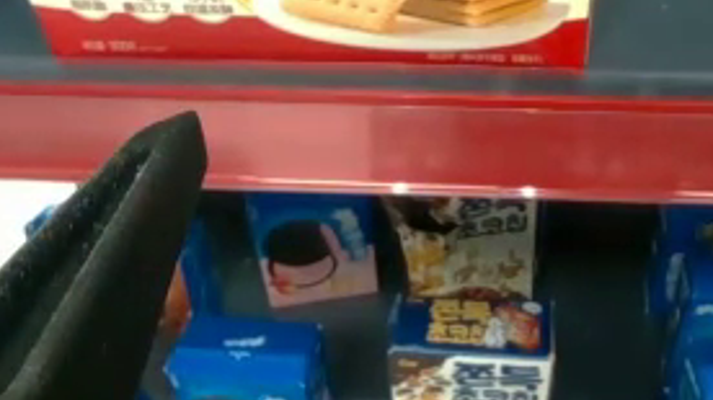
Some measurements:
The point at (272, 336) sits 630 millimeters from the camera.
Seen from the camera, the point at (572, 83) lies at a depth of 312 millimeters.
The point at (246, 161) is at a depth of 346 millimeters.
